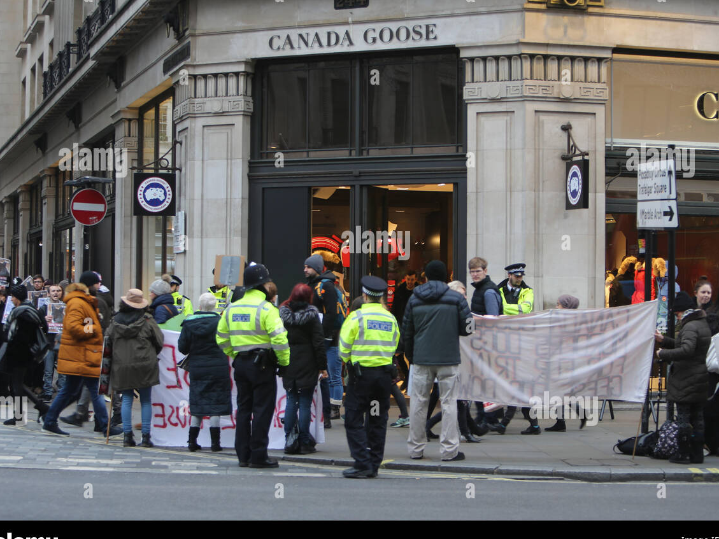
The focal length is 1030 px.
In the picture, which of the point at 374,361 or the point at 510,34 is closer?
the point at 374,361

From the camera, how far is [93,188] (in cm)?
2692

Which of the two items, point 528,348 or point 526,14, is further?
point 526,14

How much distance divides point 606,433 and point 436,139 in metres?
5.90

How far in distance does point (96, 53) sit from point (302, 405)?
47.0 ft

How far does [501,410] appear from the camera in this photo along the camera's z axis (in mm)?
13723

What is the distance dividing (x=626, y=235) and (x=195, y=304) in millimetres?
7380

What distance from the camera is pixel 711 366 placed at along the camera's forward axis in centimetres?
1135

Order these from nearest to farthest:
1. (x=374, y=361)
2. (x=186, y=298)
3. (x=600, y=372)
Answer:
(x=374, y=361) → (x=600, y=372) → (x=186, y=298)

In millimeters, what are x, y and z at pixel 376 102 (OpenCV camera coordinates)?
(276, -2774, 17148)

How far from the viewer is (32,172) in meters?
37.3

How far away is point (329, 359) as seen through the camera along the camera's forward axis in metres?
14.5

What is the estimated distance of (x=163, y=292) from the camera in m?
13.7

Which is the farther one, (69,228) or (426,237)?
(69,228)

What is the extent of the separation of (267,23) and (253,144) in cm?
206

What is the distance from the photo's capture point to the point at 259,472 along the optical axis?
33.9 ft

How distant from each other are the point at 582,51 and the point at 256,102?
5.57 metres

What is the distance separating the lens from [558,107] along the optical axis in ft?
52.6

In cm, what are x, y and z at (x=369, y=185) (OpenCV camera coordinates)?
(16, -139, 1710)

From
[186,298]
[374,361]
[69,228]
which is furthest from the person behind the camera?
[69,228]

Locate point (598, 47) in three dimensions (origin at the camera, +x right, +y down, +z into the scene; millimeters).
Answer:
(3760, -3500, 16189)

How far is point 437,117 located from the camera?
55.2ft
